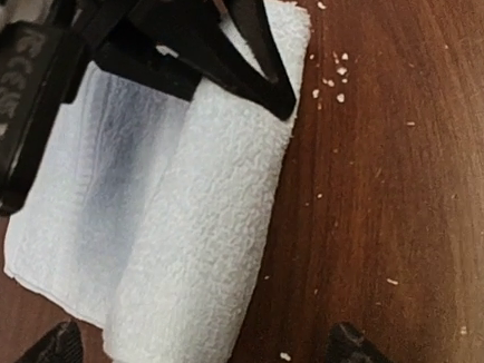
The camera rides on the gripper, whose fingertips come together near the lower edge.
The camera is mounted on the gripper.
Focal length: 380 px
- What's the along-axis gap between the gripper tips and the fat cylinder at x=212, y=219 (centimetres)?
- About 4.4 cm.
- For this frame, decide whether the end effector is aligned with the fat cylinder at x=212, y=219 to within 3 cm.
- Yes.
